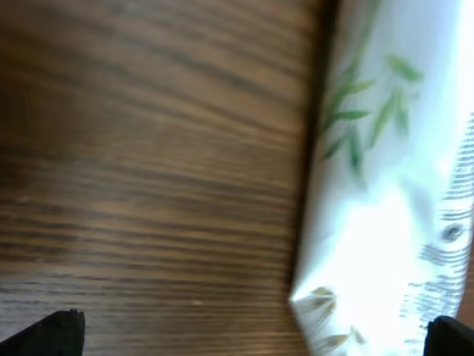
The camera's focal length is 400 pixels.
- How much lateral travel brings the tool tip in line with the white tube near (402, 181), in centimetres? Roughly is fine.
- Right: 5 cm.
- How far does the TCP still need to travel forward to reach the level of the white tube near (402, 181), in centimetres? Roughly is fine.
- 4 cm.
